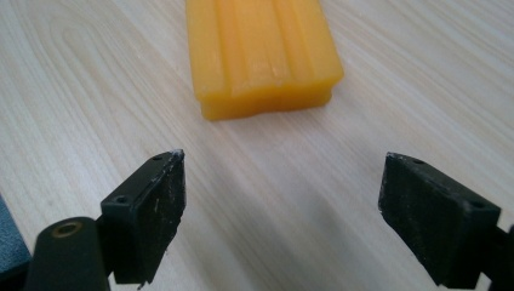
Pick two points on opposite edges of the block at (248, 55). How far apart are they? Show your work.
Physical size ≈ 7.1 cm
Endpoints: (190, 61), (334, 48)
Apparent size = √((334 - 190)² + (61 - 48)²) = 145 px
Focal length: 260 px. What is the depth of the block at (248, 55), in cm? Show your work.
Distance from the camera = focal length × physical size / apparent size = 260 × 7.1 / 145 = 12.7 cm
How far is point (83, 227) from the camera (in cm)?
6.0
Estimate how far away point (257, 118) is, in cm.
14.9
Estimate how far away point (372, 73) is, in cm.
16.1
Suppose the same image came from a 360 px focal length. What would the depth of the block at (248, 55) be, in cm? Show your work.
Distance from the camera = focal length × physical size / apparent size = 360 × 7.1 / 145 = 17.6 cm
